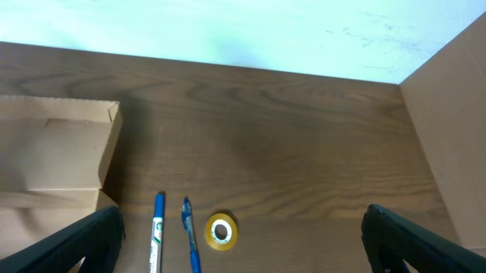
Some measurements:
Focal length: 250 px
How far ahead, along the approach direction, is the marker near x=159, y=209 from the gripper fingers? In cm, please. approx. 24.9 cm
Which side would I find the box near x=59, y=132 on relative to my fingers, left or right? left
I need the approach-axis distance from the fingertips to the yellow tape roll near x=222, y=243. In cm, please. approx. 21.8 cm
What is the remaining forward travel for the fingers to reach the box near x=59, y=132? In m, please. approx. 0.274 m
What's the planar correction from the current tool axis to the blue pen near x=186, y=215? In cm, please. left 9.5 cm, down 22.8 cm
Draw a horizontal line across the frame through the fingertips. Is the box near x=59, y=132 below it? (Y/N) N
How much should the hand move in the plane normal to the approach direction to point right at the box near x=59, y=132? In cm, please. left 28.4 cm, down 8.2 cm
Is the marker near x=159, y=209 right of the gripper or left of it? left
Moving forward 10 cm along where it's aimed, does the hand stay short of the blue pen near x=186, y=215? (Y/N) Y
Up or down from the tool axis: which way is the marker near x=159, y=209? down
